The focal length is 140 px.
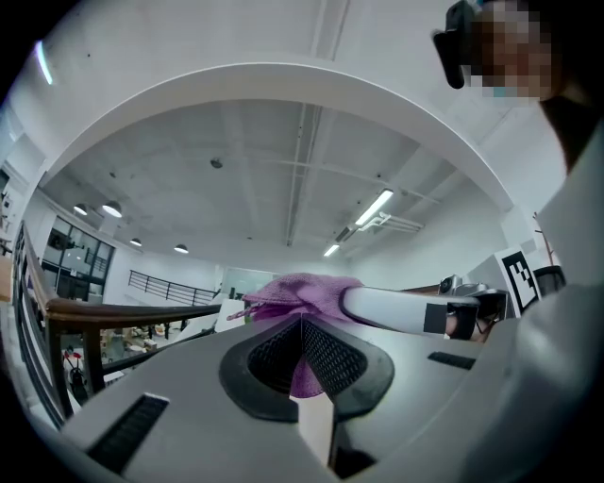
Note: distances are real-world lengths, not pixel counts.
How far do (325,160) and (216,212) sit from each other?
396.8 centimetres

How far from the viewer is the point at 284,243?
6535 mm

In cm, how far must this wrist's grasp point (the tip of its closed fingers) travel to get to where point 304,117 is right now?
245.8

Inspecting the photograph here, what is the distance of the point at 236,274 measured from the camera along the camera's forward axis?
6178mm

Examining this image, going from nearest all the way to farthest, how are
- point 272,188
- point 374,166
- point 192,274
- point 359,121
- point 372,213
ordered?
1. point 359,121
2. point 374,166
3. point 372,213
4. point 272,188
5. point 192,274

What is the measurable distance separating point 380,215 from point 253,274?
5.634 m

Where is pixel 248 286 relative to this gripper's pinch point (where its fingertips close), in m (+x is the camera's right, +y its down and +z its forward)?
(-2.400, 1.912, 6.029)

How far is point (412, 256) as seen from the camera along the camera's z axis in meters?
3.138

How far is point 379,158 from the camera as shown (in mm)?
2206

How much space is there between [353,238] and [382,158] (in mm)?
2399

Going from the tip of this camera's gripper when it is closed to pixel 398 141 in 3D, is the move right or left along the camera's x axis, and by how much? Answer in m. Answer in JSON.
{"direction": "right", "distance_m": 1.620}

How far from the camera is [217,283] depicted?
219.86 inches

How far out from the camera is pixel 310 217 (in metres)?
4.327

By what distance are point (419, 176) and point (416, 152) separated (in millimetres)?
600

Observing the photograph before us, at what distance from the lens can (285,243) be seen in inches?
257.05

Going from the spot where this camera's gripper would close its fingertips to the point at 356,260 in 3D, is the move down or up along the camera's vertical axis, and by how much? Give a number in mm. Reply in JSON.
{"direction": "down", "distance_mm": 715}

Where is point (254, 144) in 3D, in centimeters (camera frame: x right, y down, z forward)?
(-87.8, -185.8, 229.3)

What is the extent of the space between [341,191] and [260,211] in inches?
98.17

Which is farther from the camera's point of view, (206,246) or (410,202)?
(206,246)

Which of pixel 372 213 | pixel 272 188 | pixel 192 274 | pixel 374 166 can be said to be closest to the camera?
pixel 374 166

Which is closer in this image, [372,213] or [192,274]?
[372,213]

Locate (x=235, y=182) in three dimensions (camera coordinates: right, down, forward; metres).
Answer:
(-1.623, -1.510, 3.187)

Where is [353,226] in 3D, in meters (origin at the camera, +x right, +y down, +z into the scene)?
(1.270, -0.402, 3.326)

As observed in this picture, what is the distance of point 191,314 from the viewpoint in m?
0.779

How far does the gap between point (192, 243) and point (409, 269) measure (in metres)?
8.227

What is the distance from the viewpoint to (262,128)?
1999mm
